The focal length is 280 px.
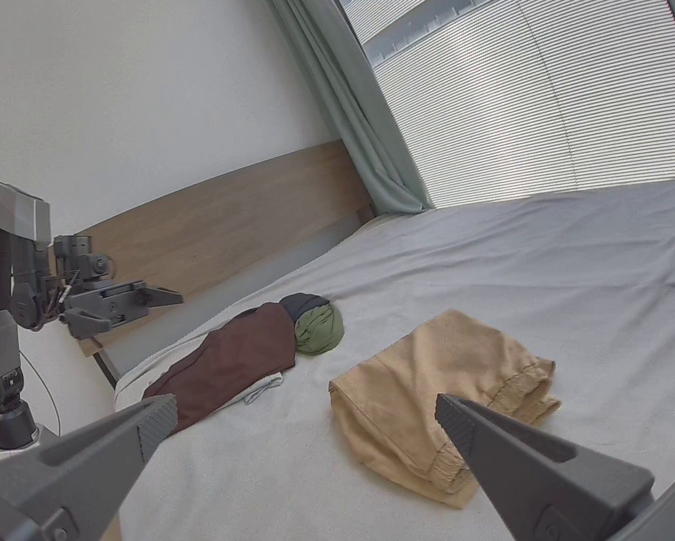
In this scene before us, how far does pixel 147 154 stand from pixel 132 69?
0.41 meters

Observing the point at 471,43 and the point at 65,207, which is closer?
the point at 65,207

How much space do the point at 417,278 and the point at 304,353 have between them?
13.18 inches

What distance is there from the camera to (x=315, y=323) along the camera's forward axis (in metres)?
0.60

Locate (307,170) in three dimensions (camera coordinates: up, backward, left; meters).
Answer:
(0.480, -1.293, 0.140)

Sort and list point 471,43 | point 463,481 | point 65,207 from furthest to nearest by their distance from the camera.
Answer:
point 471,43
point 65,207
point 463,481

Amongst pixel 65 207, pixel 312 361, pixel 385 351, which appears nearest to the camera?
pixel 385 351

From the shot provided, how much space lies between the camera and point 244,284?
1.09 meters

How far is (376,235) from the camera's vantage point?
3.944 ft

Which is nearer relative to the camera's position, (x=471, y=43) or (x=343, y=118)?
(x=471, y=43)

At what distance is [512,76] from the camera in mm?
872

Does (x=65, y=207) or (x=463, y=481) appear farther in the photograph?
(x=65, y=207)

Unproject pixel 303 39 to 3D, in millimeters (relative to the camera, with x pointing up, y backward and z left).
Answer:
(1198, -1176, 146)

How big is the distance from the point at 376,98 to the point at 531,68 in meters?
0.68

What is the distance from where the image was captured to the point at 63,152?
0.66 meters

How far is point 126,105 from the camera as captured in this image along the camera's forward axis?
79.7 cm

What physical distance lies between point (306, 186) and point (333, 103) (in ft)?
1.50

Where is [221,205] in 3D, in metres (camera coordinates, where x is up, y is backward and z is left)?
(0.256, -1.028, 0.458)

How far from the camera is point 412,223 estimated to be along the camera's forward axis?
46.95 inches

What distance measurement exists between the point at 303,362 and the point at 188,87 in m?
1.20

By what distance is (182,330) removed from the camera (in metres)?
0.93

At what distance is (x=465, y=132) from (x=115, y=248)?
1.47 metres

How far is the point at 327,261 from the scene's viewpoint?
1.08 meters
